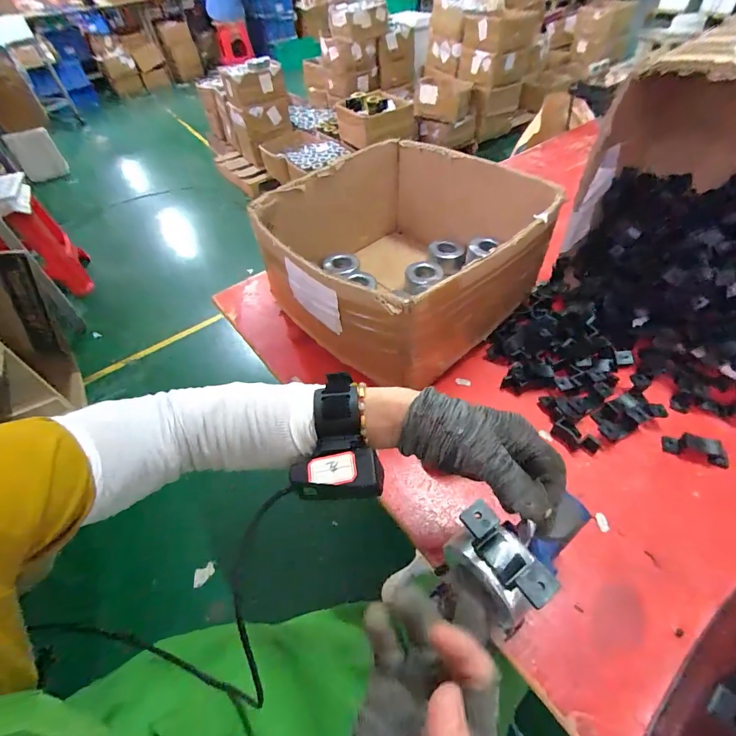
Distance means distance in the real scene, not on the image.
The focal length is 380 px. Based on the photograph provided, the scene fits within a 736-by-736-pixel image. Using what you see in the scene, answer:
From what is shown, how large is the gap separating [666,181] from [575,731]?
2.158ft

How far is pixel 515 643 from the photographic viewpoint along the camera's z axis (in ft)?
1.11

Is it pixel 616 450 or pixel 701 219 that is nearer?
pixel 616 450

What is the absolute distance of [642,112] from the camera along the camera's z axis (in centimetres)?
48.4

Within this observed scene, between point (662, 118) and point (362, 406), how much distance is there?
0.54 m

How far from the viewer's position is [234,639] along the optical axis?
1.528 ft

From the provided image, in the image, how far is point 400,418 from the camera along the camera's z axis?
0.30 metres

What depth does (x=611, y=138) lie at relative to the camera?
518 millimetres

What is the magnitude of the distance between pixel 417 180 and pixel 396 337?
1.292 feet

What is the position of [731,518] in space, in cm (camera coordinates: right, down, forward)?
(37.4, 15.5, 39.4)

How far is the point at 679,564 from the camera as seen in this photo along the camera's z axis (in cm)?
37.0

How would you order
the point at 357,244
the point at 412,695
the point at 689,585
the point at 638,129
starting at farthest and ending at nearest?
the point at 357,244 > the point at 638,129 > the point at 689,585 > the point at 412,695

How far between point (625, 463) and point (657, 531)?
7.5 centimetres

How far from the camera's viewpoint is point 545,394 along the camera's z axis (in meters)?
0.50

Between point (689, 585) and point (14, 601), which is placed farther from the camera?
point (689, 585)

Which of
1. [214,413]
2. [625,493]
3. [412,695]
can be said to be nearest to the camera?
[412,695]

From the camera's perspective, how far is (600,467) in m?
0.44

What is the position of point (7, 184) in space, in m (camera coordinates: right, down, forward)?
(-1.565, -0.794, 1.665)

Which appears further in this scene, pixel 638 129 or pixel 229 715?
pixel 638 129

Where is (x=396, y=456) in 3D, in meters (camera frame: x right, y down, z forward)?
(0.033, 0.103, 0.446)

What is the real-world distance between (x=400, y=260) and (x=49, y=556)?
0.63 metres

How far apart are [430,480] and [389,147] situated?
0.54 meters

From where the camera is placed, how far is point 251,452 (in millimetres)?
321
